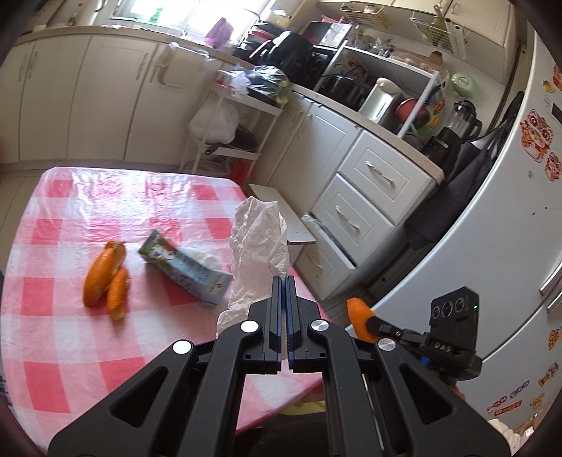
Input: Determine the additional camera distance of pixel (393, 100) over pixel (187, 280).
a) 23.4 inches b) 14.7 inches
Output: a) 23.4 inches
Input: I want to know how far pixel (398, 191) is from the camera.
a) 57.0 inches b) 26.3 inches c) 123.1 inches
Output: b) 26.3 inches
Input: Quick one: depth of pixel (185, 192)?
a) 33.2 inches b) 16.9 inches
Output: b) 16.9 inches
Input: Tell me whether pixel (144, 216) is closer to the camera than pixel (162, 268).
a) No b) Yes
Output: a) No
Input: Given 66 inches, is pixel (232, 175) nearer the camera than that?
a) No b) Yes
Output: b) Yes
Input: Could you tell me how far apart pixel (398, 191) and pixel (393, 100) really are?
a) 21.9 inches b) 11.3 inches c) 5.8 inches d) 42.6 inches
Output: a) 21.9 inches
